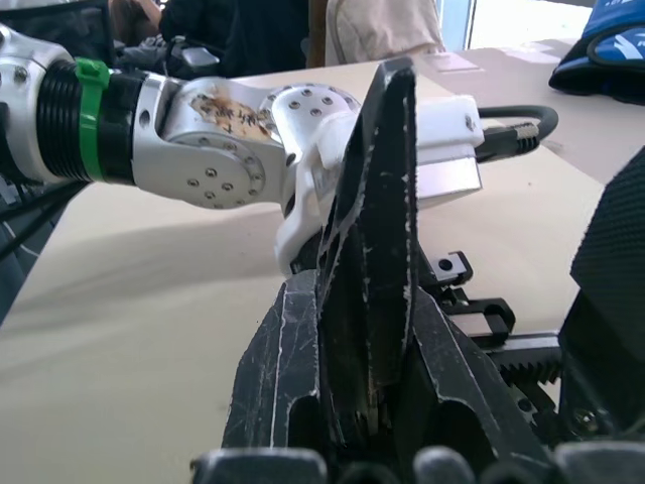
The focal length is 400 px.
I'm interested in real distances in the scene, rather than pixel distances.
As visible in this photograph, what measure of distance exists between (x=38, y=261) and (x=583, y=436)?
0.302m

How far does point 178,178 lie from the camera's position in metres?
0.194

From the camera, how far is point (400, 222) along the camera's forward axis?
5.9 cm

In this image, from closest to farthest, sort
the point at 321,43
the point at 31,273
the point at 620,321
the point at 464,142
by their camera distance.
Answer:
the point at 620,321
the point at 464,142
the point at 31,273
the point at 321,43

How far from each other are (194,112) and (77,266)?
14.0cm

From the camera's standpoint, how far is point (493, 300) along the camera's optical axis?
0.132m

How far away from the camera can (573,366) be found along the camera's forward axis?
9.7 centimetres

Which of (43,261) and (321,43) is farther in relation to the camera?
(321,43)

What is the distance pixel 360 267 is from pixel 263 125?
0.498ft

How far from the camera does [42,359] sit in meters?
0.193

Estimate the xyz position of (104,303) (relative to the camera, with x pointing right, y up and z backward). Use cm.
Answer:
(-12.7, -3.6, -22.4)

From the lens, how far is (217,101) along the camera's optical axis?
0.637ft

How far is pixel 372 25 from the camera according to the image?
2.370ft

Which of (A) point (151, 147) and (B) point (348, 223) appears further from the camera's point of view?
(A) point (151, 147)

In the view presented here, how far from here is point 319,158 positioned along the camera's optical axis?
0.122 meters

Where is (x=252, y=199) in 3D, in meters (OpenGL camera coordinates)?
(-0.038, 0.022, -0.206)

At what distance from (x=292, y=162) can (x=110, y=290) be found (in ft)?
0.453

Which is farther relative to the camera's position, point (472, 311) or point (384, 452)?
point (472, 311)

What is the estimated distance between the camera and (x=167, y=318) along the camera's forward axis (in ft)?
0.698

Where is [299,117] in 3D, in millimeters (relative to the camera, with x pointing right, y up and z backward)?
(-12, 62, -196)

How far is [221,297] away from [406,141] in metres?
0.187

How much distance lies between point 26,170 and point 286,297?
179mm

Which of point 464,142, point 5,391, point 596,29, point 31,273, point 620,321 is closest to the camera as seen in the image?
point 620,321
